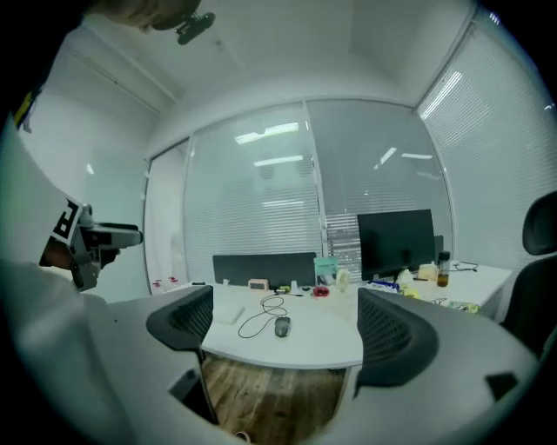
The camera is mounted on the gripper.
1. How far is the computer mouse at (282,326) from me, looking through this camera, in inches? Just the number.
17.3
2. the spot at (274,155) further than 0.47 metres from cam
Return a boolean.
True
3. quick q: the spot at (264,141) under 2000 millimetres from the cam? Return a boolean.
True
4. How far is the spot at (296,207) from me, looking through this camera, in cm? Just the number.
100.1
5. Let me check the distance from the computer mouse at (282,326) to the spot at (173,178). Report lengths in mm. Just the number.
1929
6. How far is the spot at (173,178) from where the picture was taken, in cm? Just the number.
137.5
